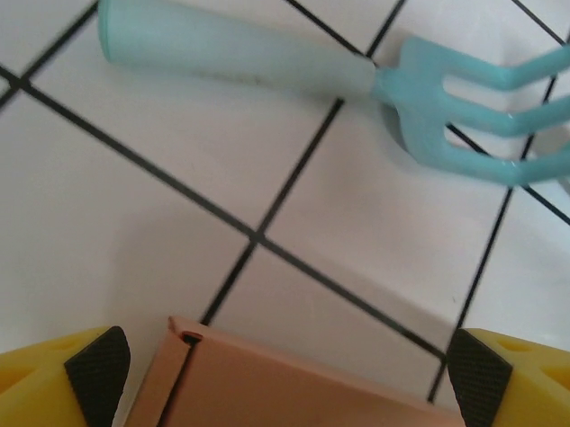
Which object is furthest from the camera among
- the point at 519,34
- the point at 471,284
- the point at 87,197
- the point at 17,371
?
the point at 519,34

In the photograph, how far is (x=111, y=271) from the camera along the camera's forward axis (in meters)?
0.12

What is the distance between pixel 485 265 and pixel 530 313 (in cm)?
3.4

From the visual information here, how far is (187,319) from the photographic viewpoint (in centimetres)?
12.5

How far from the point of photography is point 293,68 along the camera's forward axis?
0.445 ft

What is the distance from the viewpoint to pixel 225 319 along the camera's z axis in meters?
0.13

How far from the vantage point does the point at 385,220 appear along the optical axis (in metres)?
0.16

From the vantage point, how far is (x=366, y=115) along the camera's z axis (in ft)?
0.53

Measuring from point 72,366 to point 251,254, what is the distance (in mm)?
74

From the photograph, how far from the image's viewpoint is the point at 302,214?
146 mm

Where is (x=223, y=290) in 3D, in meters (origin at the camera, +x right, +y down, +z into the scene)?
(-0.023, 0.029, 0.132)

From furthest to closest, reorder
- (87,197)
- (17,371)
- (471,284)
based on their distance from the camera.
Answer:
(471,284) > (87,197) > (17,371)

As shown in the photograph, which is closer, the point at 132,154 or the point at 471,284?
the point at 132,154

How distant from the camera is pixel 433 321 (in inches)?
6.15

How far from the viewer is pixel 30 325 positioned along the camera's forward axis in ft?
0.37

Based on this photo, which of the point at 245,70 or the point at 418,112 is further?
the point at 418,112

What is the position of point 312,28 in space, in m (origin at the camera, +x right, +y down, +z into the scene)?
(0.013, -0.085, 0.162)

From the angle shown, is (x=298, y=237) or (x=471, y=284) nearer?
(x=298, y=237)

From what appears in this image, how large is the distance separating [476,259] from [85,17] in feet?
0.64

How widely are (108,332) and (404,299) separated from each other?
11.7 cm

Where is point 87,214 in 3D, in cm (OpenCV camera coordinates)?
(-6.8, 0.0, 12.3)

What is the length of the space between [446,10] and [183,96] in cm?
14.9

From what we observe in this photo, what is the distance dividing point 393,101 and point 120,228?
0.407ft
